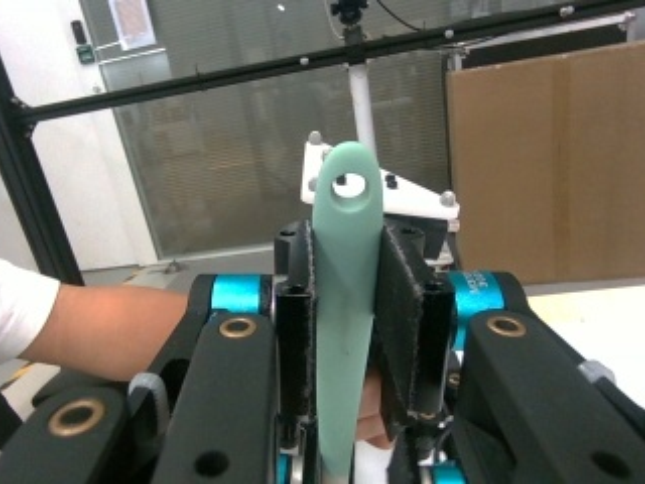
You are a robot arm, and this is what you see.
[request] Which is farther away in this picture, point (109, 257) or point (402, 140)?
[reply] Point (109, 257) is farther.
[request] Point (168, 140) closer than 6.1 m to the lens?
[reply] Yes.
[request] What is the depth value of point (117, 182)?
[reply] Close to 2.69 m.
